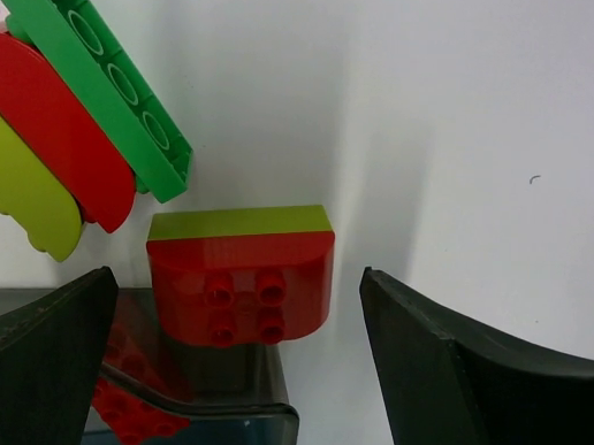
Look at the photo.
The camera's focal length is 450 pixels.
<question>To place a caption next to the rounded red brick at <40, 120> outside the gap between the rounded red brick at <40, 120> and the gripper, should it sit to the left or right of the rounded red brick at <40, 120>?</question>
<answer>left</answer>
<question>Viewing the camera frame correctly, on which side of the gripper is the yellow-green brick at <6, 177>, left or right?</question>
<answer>left</answer>
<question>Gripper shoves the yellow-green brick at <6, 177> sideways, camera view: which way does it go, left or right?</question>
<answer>left</answer>
